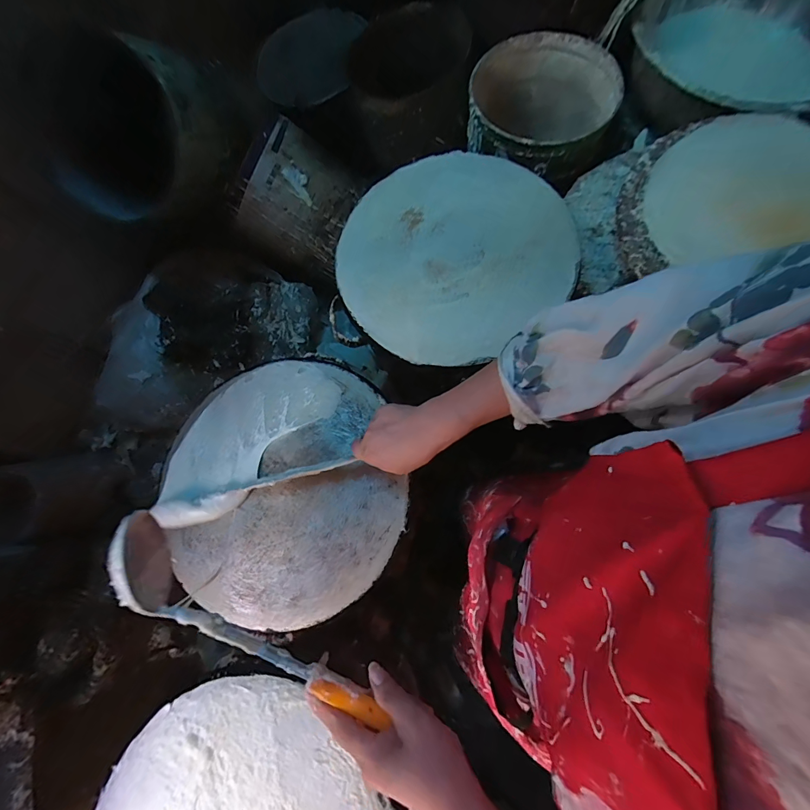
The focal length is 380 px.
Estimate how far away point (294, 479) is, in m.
0.522
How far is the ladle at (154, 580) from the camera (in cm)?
34.8
